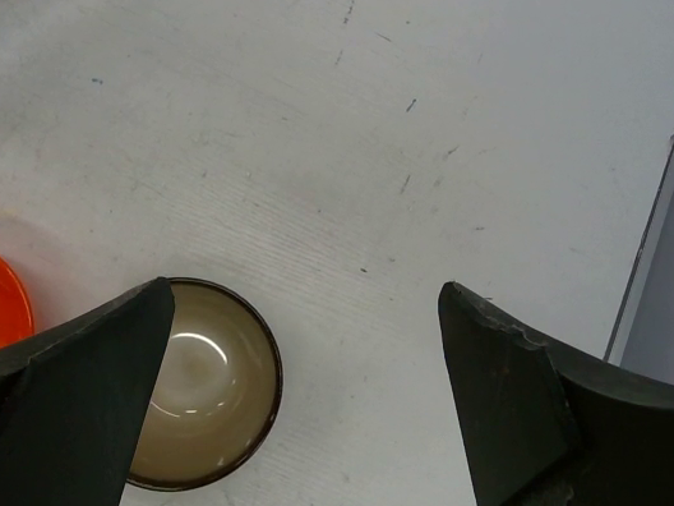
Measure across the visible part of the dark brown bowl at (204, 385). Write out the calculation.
Actual size ≈ 10.4 cm
Opposite edges: (193, 488), (235, 294)
Size in pixels = √((235 − 193)² + (488 − 294)²) = 198 px
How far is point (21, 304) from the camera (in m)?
0.265
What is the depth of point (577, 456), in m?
0.070
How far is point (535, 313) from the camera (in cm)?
36.3
